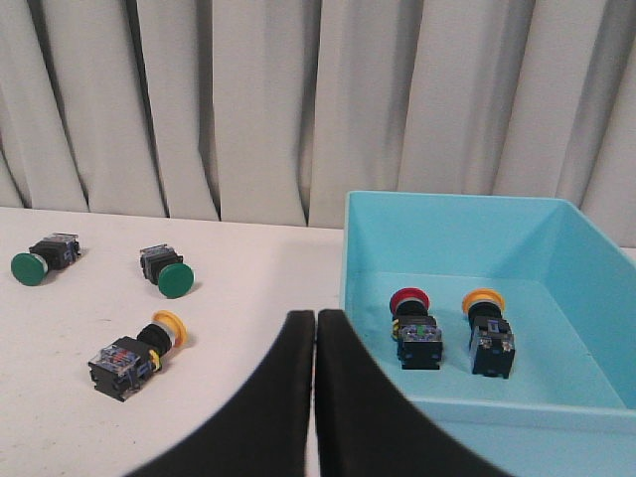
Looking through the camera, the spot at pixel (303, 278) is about 57.9 centimetres away.
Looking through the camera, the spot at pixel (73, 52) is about 62.5 centimetres away.
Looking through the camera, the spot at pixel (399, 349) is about 43.2 centimetres away.
